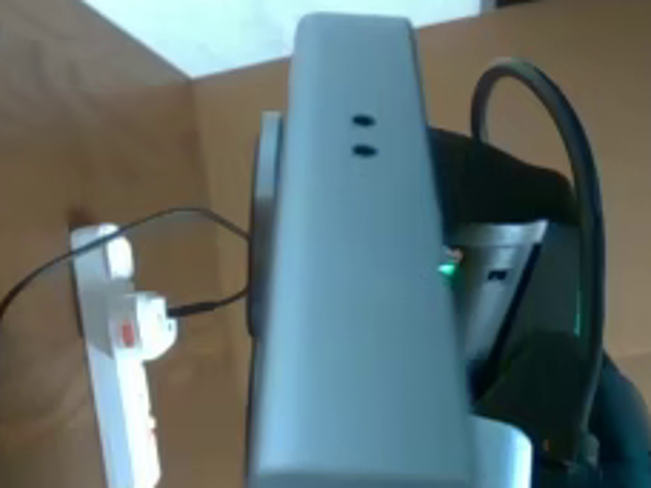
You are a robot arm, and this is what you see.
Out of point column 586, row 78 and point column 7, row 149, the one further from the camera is point column 586, row 78.
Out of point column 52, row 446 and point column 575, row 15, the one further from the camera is point column 575, row 15.
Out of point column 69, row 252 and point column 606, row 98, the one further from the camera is point column 606, row 98.
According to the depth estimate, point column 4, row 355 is 22.5in from the camera.
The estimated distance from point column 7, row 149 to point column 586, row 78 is 25.3in.
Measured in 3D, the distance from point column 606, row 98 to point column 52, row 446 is 27.1in.
